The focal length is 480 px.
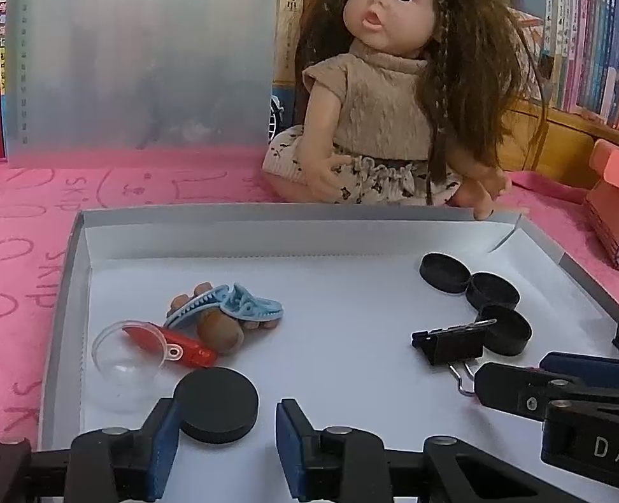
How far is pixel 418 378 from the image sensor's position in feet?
0.70

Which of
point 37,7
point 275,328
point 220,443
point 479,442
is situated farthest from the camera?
point 37,7

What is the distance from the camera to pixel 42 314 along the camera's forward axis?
205mm

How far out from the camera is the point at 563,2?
438 millimetres

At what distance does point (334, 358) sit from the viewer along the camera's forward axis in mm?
215

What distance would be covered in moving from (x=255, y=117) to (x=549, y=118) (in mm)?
343

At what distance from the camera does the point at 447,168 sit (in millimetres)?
367

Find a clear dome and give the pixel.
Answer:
[130, 362]

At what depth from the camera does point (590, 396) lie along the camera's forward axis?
5.05 inches

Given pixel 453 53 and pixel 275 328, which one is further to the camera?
pixel 453 53

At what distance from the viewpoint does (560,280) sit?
0.29 metres

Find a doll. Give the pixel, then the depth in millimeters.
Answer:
(388,104), 337 millimeters

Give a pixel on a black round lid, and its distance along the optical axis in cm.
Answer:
(217, 407), 16.9 cm

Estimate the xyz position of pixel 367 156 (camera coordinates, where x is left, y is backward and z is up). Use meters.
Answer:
(-0.045, -0.358, 0.073)

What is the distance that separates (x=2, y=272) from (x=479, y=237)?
311 mm

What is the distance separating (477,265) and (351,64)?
165 millimetres

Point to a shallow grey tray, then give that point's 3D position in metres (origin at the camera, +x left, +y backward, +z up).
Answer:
[66,302], at (0.099, -0.176, -0.020)

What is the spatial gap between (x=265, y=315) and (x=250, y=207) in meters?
0.07

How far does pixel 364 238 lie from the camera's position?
0.29 m

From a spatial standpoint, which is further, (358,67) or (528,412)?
(358,67)

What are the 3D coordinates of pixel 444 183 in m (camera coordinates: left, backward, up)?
(-0.110, -0.374, 0.056)

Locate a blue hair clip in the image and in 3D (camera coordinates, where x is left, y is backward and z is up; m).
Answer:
(235,305), at (0.033, -0.208, -0.024)
